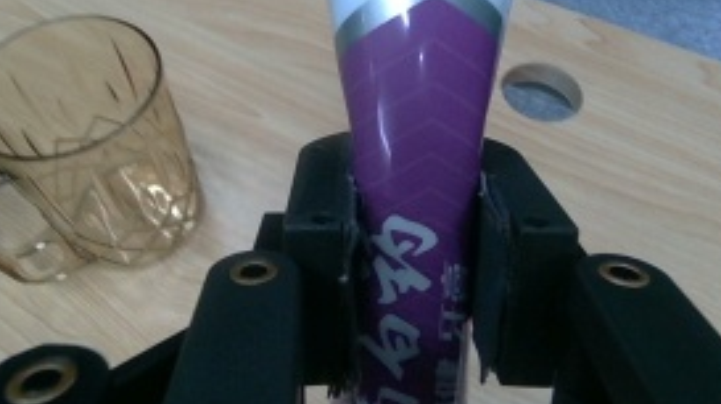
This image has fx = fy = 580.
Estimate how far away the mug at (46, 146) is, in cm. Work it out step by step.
True size ~ 11.8 cm
Endpoints: (27, 29), (68, 271)
Apparent size = sqrt((68 - 27)**2 + (271 - 29)**2) = 245 px
Depth = focal length * true size / apparent size = 580 * 11.8 / 245 = 27.9 cm
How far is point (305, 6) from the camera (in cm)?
40.6
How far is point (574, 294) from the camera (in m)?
0.072
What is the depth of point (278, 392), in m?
0.053
